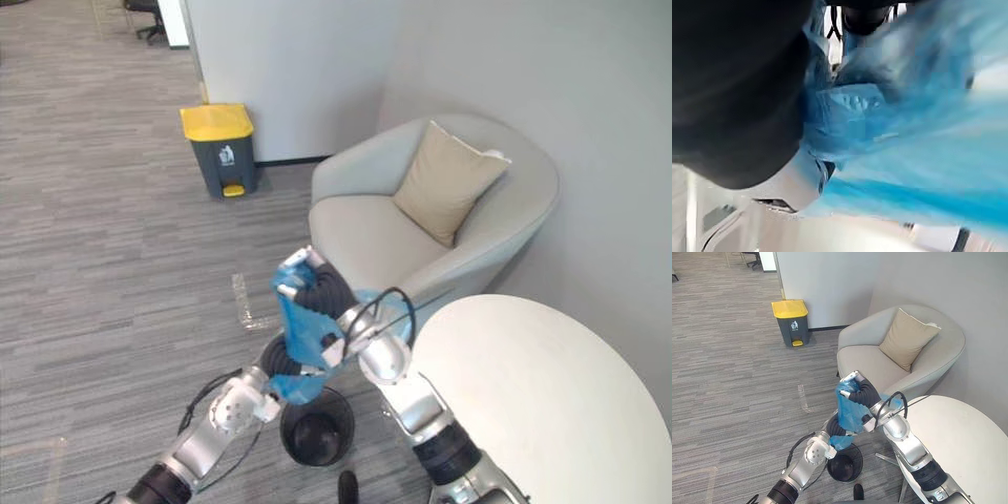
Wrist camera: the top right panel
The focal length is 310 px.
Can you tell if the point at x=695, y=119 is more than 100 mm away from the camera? Nope.
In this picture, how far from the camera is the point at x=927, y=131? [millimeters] 113
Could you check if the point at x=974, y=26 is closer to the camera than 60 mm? Nope.
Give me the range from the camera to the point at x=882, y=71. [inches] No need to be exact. 4
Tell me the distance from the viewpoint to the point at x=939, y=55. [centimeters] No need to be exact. 10
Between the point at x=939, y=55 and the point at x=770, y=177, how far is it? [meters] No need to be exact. 0.06
